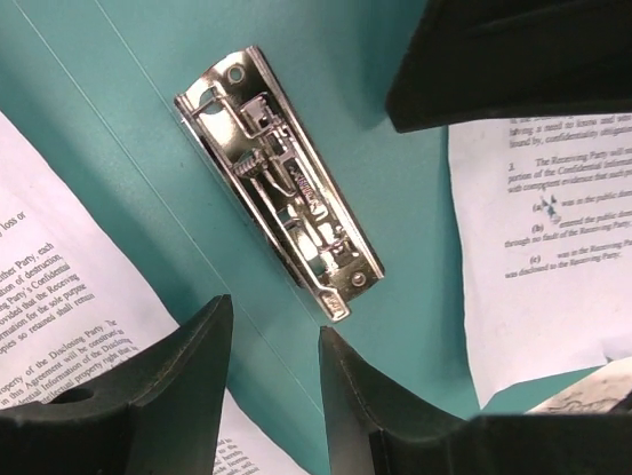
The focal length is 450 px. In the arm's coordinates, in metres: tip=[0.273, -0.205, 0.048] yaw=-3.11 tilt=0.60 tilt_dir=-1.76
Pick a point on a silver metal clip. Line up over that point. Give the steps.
Silver metal clip: pixel (236, 109)
Where the gripper would land: (261, 305)
Gap right in the picture: about -0.008 m
Gap up in the picture: about 0.072 m
Picture right, in the arm's axes = (cos(yaw), sin(yaw)) = (cos(-3.11), sin(-3.11)) = (-1.000, -0.032)
Picture up, in the arm's axes = (-sin(yaw), cos(yaw)) = (0.032, -1.000)
Move = gap right * picture right + gap up * picture up = -0.008 * (-1.000, -0.032) + 0.072 * (0.032, -1.000) = (0.010, -0.072) m
Goal = tip + move = (0.273, -0.205) + (0.010, -0.072) = (0.283, -0.277) m
Distance to move = sqrt(0.010^2 + (-0.072)^2) = 0.073 m
Lined up already (within 0.02 m)? 0.073 >= 0.02, so no
